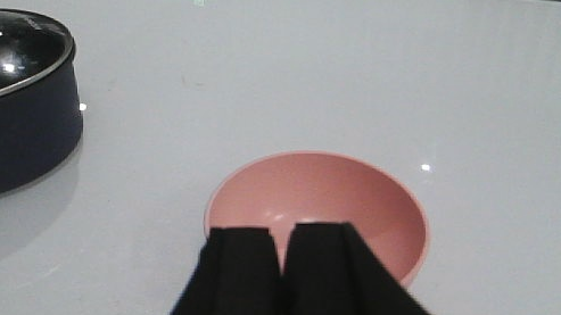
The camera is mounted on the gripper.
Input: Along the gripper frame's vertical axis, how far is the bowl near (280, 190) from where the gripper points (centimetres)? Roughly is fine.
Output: The gripper should go 12 centimetres down.
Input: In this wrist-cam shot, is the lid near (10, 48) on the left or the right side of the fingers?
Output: Pretty sure it's left.
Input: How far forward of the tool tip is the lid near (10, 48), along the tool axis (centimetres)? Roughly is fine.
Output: The lid near (10, 48) is 33 centimetres ahead.
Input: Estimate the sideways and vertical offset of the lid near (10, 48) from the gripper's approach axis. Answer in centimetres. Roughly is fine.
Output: It's 21 centimetres left and 4 centimetres down in the gripper's frame.
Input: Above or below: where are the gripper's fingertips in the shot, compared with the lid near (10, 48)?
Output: In the shot, the gripper's fingertips are below the lid near (10, 48).
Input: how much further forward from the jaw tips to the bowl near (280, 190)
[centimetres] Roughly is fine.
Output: It's 25 centimetres.
